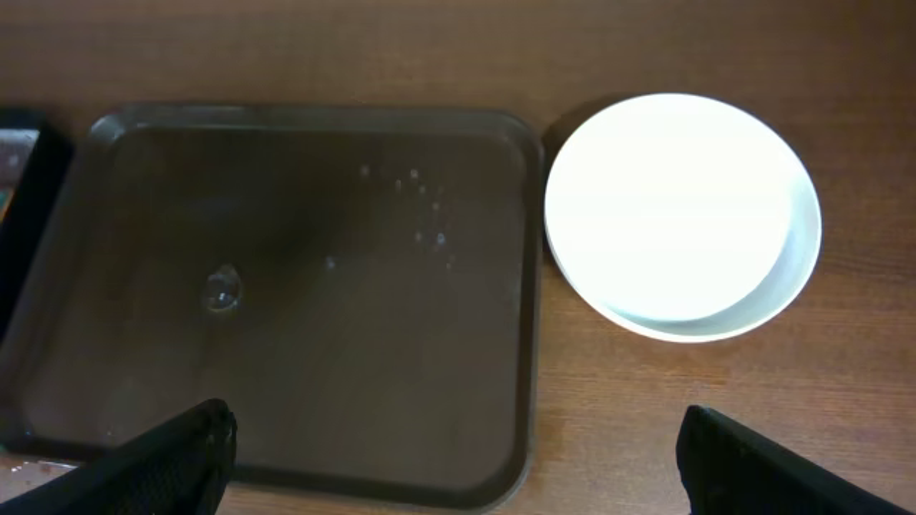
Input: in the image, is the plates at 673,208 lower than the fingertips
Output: No.
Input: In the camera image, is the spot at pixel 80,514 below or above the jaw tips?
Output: In the camera image, the spot at pixel 80,514 is below the jaw tips.
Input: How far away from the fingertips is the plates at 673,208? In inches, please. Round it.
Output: My estimate: 13in.
